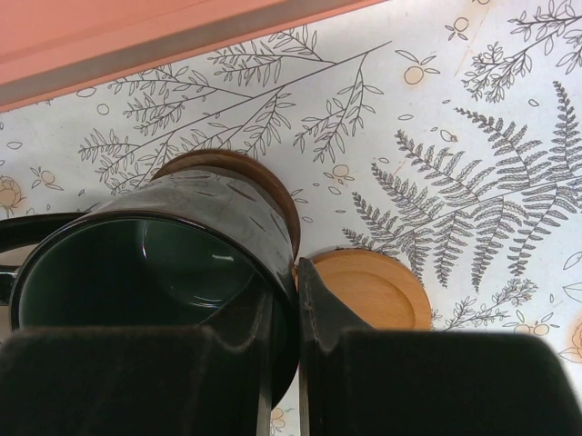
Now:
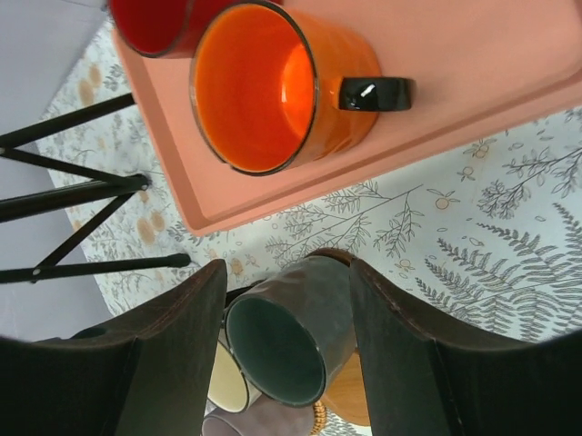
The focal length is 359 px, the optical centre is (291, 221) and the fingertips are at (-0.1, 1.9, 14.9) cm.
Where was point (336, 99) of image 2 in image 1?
out of view
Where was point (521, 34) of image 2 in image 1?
out of view
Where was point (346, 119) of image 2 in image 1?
out of view
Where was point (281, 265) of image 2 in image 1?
[112, 185]
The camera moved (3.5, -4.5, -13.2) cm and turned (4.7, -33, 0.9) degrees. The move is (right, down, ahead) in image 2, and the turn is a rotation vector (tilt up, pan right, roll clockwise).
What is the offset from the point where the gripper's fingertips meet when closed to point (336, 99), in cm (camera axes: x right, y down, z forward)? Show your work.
In image 1: out of view, so can't triangulate
Estimated depth ≈ 16.7 cm
Right of the camera = (x - centre x) · depth / focal length = (336 - 291) · 16.7 / 359 = 2.1 cm
Down from the camera = (y - centre y) · depth / focal length = (99 - 221) · 16.7 / 359 = -5.7 cm
From the fingertips = (right, down, depth) - fingertips = (2.1, -5.7, 16.7) - (-0.1, 1.9, 14.9) = (2.2, -7.6, 1.8) cm
Between the fingers? no
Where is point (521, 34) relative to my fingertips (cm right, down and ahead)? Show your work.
In image 1: out of view, so can't triangulate
Estimated depth ≈ 18.0 cm
Right of the camera ≈ 11.7 cm
Down from the camera ≈ -9.6 cm
From the fingertips = (right, down, depth) - fingertips = (11.7, -9.6, 18.0) - (-0.1, 1.9, 14.9) = (11.8, -11.5, 3.1) cm
Between the fingers? no
